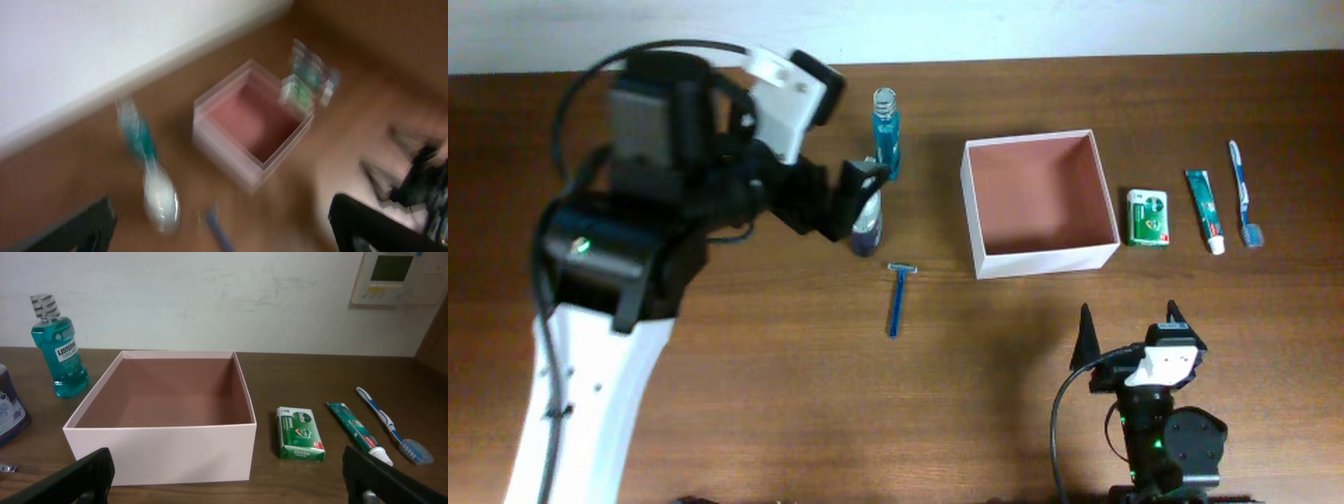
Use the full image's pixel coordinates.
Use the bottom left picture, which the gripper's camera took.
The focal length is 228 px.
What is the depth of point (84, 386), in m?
0.446
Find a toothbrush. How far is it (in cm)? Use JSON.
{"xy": [387, 425], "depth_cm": 36.3}
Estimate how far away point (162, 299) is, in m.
0.560
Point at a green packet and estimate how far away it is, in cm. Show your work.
Pixel: (301, 435)
Edges: (278, 433), (318, 433)
Apparent size = 318 - 278 = 40 px
Physical size: about 5.6 cm
Distance from the camera = focal length * physical size / apparent size = 228 * 5.6 / 40 = 31.9 cm
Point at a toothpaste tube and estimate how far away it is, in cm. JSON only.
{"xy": [355, 432], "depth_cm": 33.7}
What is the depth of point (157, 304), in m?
0.566
